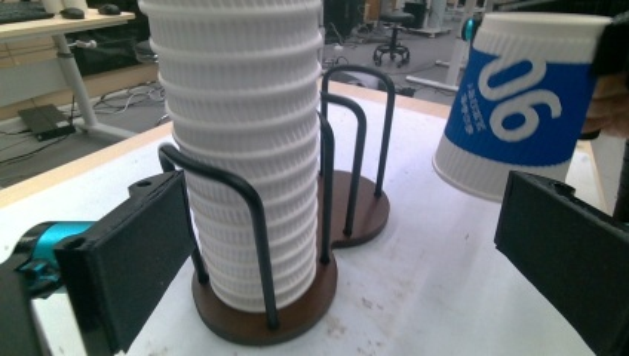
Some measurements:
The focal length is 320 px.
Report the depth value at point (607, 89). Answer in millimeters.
Approx. 213 millimeters
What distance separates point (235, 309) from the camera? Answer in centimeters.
Approx. 21.5 centimeters
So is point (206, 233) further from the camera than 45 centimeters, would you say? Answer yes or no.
No
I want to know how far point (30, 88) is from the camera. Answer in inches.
Approx. 58.0 inches
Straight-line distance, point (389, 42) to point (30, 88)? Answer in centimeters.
Approx. 288.6 centimeters
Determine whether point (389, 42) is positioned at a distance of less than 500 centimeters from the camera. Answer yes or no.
Yes
